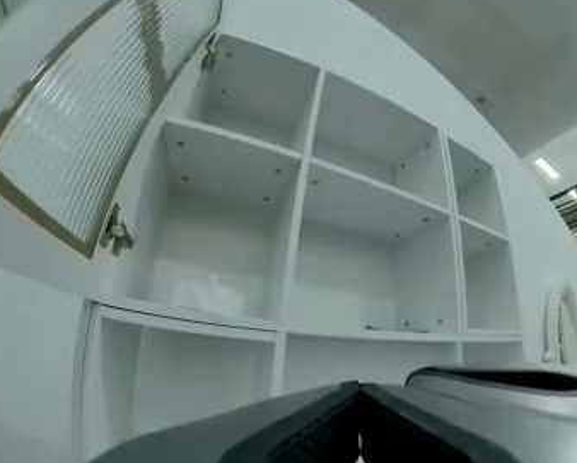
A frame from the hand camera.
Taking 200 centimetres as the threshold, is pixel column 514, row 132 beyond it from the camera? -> yes
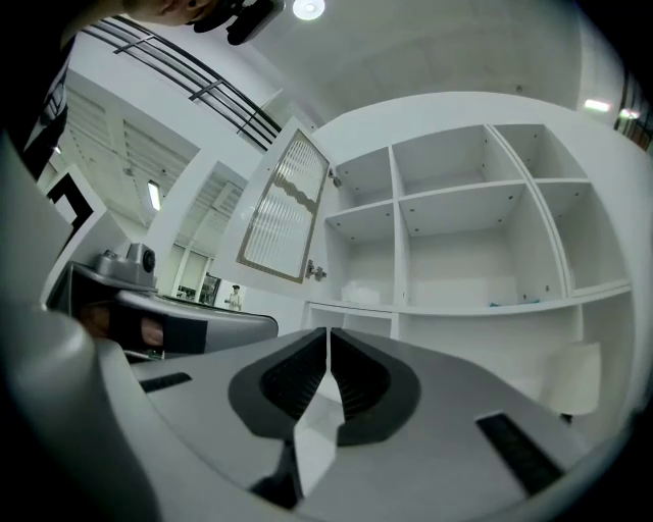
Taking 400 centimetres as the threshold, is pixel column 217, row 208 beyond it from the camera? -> no
